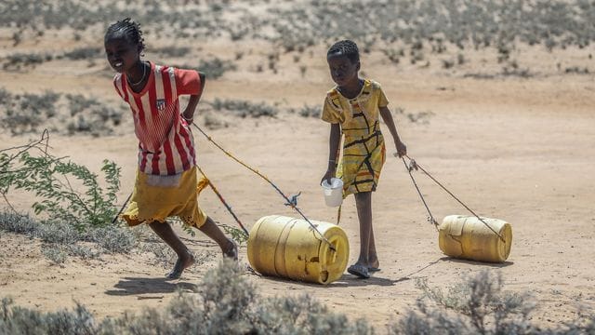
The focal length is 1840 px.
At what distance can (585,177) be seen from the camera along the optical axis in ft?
85.4

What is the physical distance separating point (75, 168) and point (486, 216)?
659cm

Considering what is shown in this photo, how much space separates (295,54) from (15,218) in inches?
1783

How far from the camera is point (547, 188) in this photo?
24516mm

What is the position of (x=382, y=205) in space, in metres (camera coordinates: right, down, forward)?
(1.05, 0.47, 22.70)

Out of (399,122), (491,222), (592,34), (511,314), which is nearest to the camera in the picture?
(511,314)

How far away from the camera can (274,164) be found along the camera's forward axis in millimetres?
28828

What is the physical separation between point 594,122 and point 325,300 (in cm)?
2744

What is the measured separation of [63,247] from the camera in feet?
45.4

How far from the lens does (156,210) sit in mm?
12195

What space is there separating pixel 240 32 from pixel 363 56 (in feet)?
35.3

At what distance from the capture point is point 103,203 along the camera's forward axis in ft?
53.6

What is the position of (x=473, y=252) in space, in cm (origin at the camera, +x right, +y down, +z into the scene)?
(153, 74, 1600)

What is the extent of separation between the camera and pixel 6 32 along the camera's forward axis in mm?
69187

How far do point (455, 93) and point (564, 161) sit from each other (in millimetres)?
18402

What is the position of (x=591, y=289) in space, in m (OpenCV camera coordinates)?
(2.18, 0.91, 13.62)

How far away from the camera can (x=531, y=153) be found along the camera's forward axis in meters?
30.7

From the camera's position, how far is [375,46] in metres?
62.2

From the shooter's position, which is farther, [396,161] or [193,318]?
[396,161]

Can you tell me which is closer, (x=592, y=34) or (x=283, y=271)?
(x=283, y=271)

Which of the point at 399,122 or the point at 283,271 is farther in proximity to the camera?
the point at 399,122

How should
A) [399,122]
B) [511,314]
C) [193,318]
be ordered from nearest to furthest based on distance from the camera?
[193,318]
[511,314]
[399,122]

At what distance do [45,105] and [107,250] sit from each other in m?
23.0
